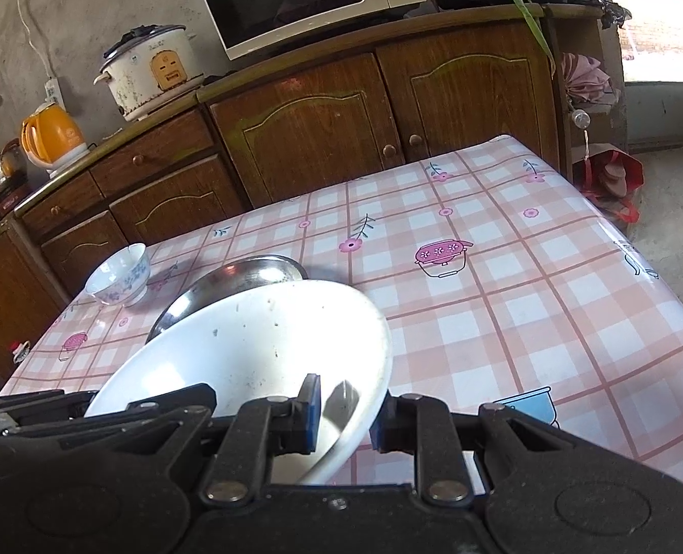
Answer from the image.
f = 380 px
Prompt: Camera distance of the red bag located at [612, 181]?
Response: ~89.6 cm

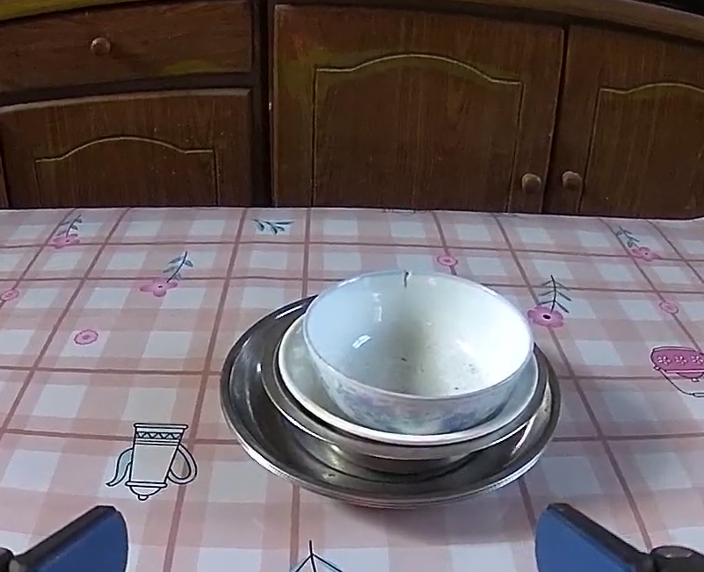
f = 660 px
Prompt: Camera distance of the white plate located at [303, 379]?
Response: ~34.9 cm

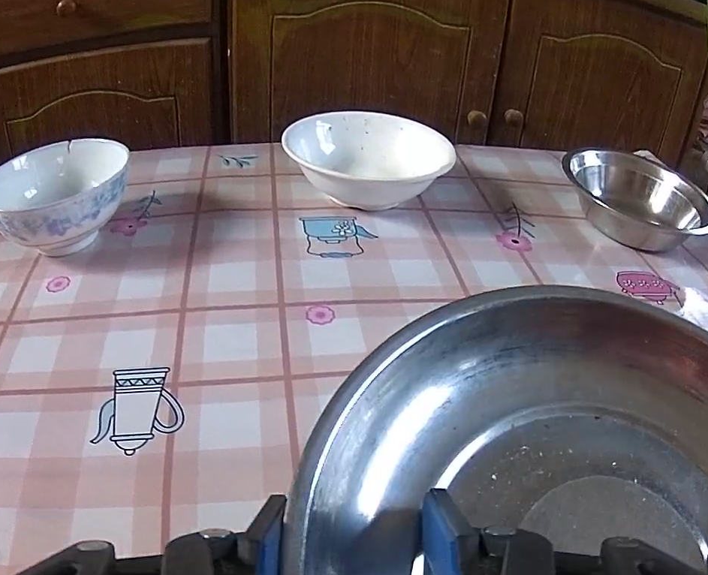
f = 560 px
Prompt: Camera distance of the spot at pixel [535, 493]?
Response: ~17.1 cm

